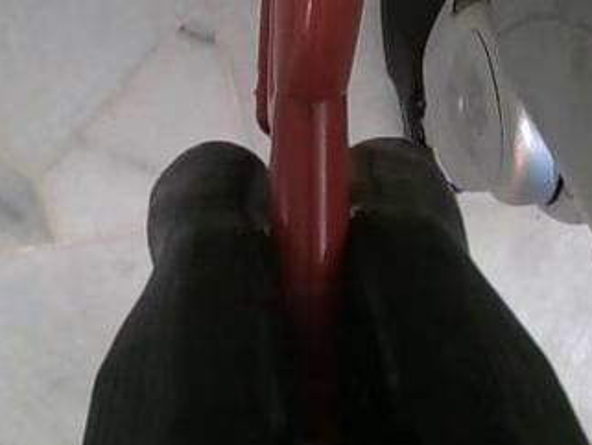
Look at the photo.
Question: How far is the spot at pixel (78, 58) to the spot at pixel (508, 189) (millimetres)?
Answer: 426 millimetres

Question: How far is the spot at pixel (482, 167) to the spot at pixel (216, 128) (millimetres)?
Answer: 348 millimetres

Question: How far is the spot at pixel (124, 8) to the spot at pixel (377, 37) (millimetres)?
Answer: 204 millimetres

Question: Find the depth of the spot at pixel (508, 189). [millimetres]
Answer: 284 millimetres

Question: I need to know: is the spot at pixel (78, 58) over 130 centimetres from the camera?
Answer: no

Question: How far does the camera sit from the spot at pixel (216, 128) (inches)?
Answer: 24.3 inches

